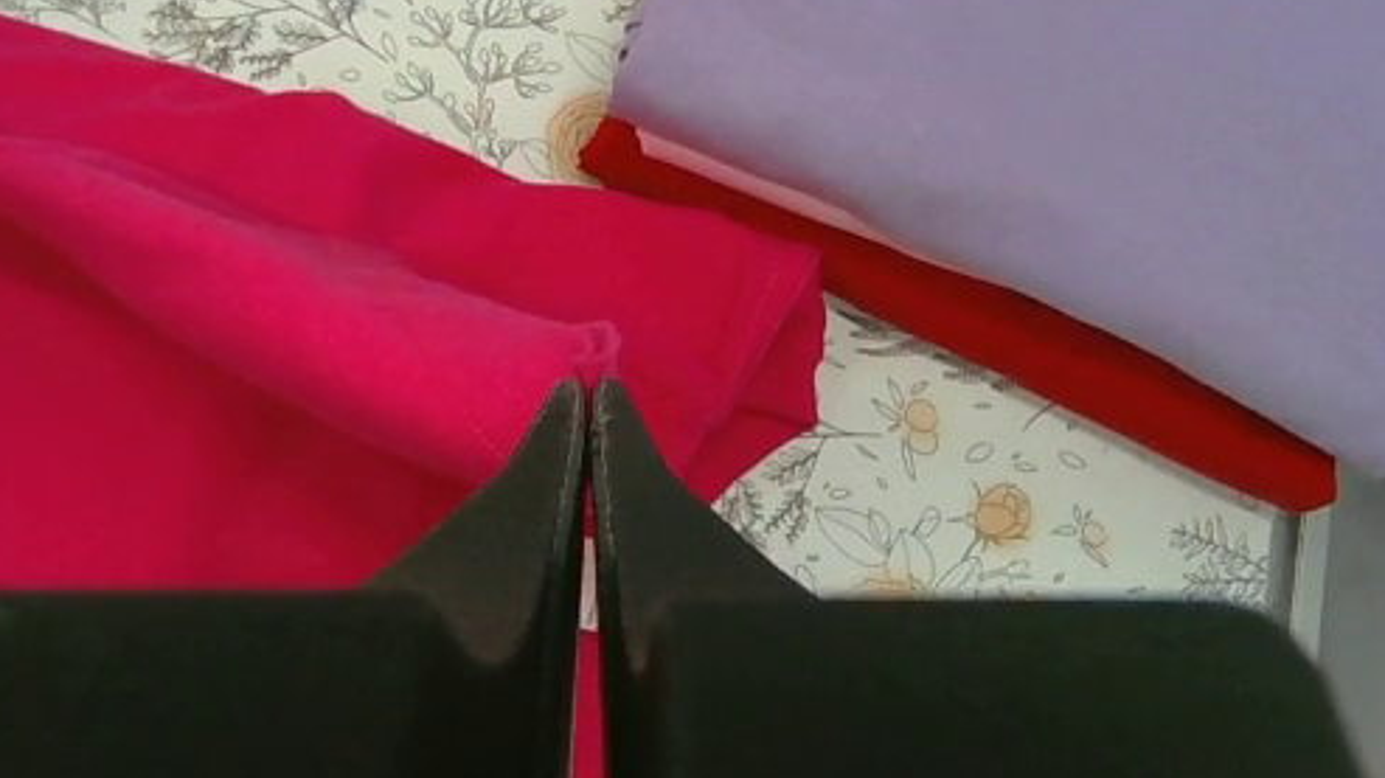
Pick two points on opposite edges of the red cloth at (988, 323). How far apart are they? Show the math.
True size ≈ 25.1 cm
Endpoints: (596, 134), (1335, 490)
Apparent size = √((1335 − 596)² + (490 − 134)²) = 820 px
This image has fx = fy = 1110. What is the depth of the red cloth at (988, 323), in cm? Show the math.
Depth = focal length × true size ÷ apparent size = 1110 × 25.1 ÷ 820 = 34.0 cm
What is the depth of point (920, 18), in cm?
32.5
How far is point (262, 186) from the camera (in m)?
0.337
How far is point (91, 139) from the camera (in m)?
0.335
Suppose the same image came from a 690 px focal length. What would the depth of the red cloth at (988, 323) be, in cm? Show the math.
Depth = focal length × true size ÷ apparent size = 690 × 25.1 ÷ 820 = 21.1 cm
